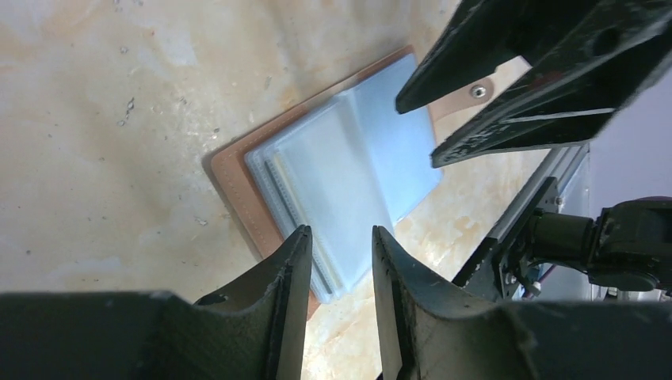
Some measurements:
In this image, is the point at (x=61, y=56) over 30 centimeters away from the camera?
Nope

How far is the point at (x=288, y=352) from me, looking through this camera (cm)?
About 8.4 centimeters

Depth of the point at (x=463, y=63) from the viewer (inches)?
About 6.9 inches

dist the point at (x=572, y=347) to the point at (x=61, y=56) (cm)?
About 14.9 centimeters

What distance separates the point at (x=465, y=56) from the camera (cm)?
About 17.3 centimeters

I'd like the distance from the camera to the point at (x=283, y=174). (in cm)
About 16.2 centimeters

